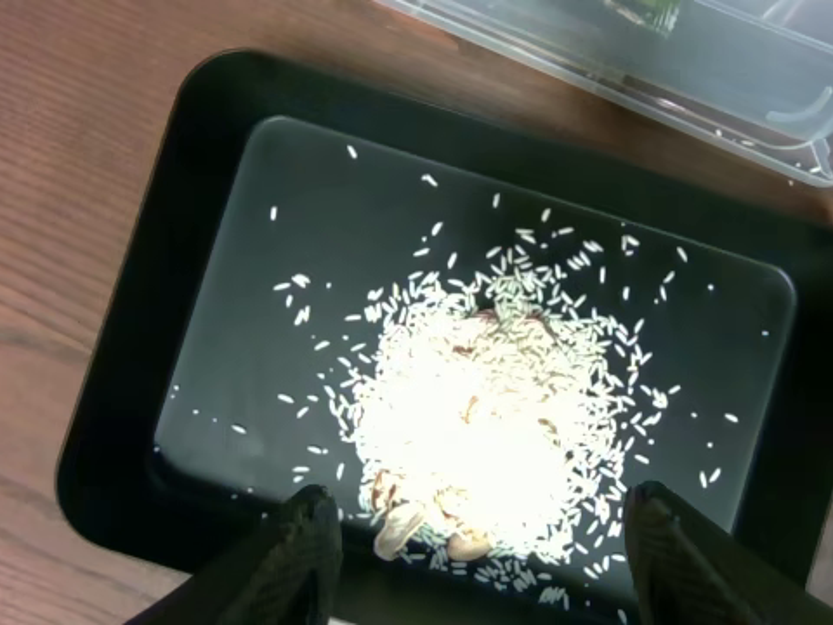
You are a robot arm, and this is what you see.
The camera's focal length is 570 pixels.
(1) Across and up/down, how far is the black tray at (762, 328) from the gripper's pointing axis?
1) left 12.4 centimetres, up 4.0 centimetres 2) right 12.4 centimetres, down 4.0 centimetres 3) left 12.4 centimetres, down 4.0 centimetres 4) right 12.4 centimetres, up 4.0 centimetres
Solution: 2
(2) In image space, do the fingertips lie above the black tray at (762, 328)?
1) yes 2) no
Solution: 2
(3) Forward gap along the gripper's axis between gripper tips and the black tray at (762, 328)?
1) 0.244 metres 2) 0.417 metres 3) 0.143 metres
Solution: 3
